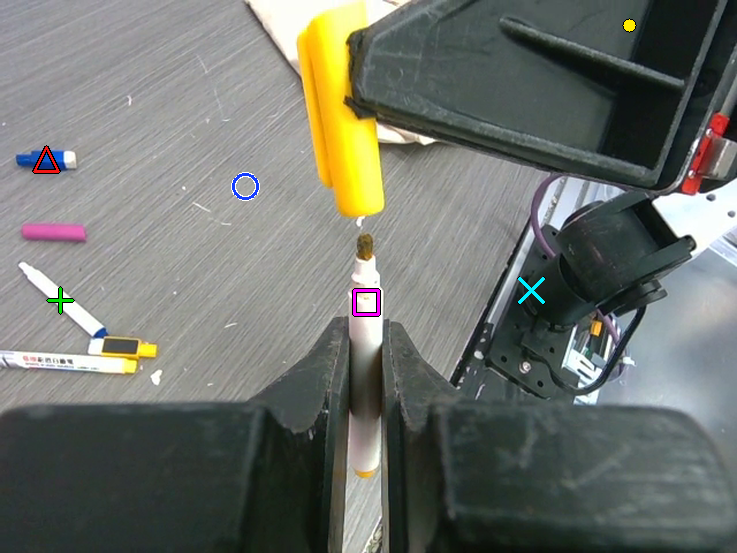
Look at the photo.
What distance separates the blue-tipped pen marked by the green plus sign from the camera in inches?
approx. 12.6 in
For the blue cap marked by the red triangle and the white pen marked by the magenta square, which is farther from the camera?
the blue cap
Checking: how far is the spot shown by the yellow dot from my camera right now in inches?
approx. 4.3 in
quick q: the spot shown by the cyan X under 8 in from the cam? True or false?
false
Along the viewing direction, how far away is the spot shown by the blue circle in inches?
approx. 16.6 in
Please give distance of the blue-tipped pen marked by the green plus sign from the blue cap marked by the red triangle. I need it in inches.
approx. 4.9 in
